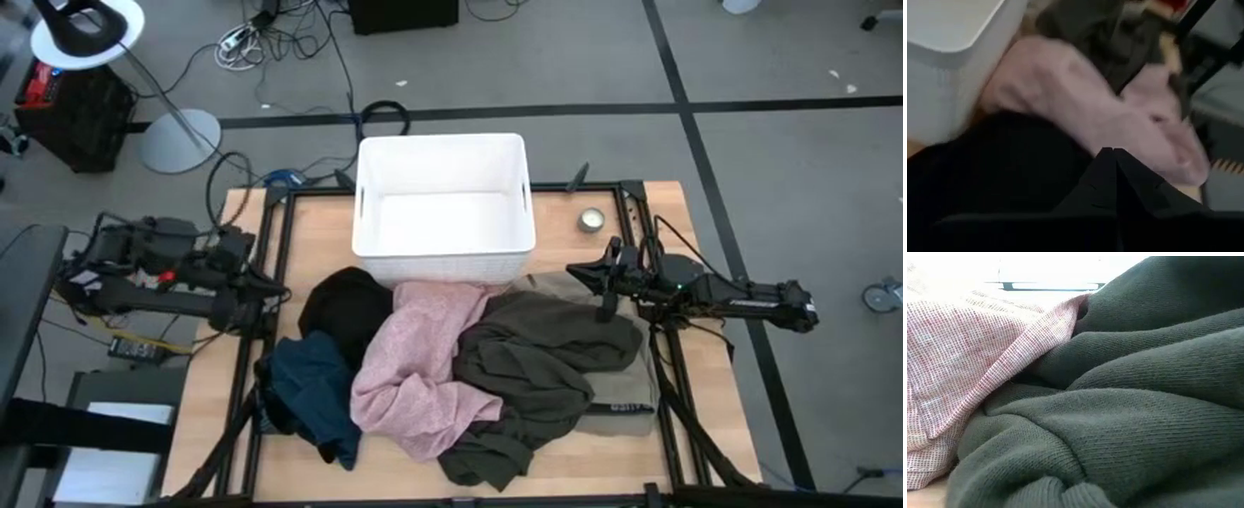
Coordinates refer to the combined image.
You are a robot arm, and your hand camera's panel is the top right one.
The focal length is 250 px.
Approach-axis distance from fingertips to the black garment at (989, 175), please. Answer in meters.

About 0.159 meters.

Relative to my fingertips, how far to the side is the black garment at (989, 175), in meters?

0.133 meters left, roughly.

